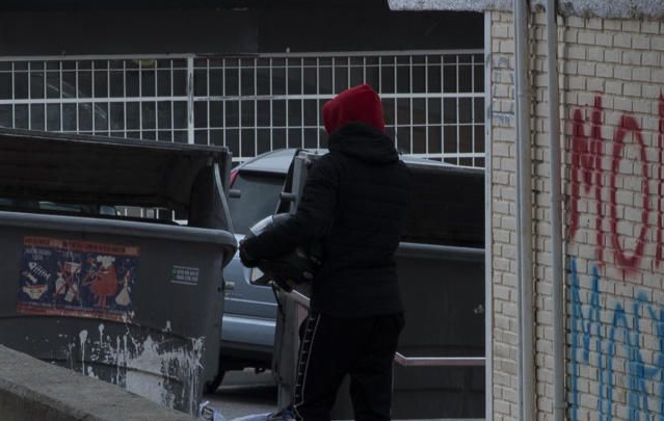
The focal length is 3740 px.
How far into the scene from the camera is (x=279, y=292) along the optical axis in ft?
60.2

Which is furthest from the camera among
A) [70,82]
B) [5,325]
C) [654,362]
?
[70,82]

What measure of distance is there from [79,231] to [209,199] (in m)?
2.61

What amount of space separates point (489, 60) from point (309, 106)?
26815mm

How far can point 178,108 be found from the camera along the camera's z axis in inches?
1646

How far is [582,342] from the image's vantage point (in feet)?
46.8

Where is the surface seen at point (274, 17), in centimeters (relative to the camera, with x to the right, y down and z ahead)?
(-64, -217, 4190)

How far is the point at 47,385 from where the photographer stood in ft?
36.3

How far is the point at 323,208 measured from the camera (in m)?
14.1

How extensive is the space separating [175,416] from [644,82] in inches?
148

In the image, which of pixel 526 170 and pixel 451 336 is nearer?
pixel 526 170

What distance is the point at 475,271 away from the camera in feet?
60.3

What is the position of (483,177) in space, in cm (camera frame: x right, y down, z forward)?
(83, -18, 2039)

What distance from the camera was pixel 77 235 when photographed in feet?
60.0

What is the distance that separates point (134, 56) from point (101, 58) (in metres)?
0.37

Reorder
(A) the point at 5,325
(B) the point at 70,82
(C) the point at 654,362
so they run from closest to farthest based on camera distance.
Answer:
(C) the point at 654,362, (A) the point at 5,325, (B) the point at 70,82

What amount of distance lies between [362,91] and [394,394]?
4.32 metres

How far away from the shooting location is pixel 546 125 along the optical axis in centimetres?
1465

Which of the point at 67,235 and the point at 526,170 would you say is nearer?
the point at 526,170

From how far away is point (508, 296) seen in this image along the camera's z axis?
50.2ft

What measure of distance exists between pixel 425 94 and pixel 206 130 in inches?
102

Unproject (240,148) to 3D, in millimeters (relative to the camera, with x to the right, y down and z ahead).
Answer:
(-1030, -702, 42109)

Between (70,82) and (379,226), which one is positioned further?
(70,82)
